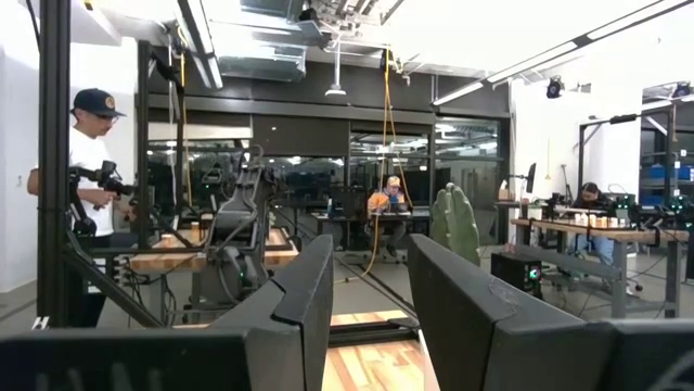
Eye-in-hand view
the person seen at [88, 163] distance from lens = 6.5 feet.
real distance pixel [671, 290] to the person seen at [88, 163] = 13.7 feet.
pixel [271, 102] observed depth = 16.3 feet.
